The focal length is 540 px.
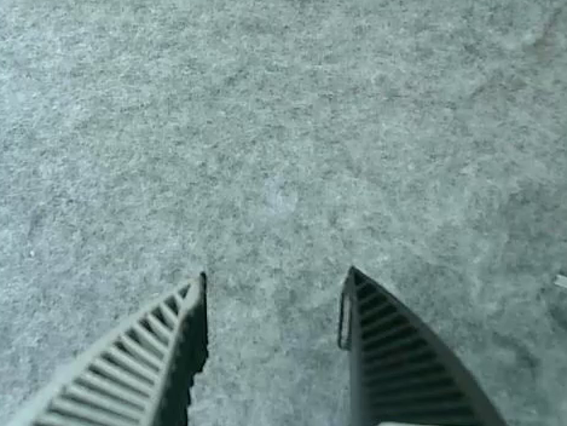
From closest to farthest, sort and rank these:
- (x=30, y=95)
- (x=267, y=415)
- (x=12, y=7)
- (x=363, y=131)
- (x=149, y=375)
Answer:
1. (x=149, y=375)
2. (x=267, y=415)
3. (x=363, y=131)
4. (x=30, y=95)
5. (x=12, y=7)

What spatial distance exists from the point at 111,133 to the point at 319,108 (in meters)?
0.087

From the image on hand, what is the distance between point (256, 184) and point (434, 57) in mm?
90

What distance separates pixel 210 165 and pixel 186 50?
0.207 ft

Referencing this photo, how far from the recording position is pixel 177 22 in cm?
24.8

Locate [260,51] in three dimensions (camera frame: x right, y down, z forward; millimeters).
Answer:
(-10, -70, 234)

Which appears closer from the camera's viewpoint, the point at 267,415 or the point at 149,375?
the point at 149,375

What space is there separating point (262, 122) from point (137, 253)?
7.1 centimetres

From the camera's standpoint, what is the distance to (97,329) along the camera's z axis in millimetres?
186

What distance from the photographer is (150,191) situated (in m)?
0.209

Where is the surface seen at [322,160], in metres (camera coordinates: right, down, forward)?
(0.015, -0.020, 0.206)

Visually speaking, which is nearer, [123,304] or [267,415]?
[267,415]

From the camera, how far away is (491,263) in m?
0.181

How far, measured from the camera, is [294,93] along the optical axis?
0.728 feet

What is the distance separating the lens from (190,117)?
222 millimetres

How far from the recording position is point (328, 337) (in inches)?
6.94

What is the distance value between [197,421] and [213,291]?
0.137ft

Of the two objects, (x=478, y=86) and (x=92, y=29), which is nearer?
(x=478, y=86)

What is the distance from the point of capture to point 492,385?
165 mm

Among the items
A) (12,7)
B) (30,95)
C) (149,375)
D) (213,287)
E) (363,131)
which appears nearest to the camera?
(149,375)

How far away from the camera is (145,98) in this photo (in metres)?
0.230

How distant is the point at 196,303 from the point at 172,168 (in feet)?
0.355

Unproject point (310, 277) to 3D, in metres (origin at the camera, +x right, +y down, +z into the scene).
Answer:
(0.009, 0.022, 0.186)
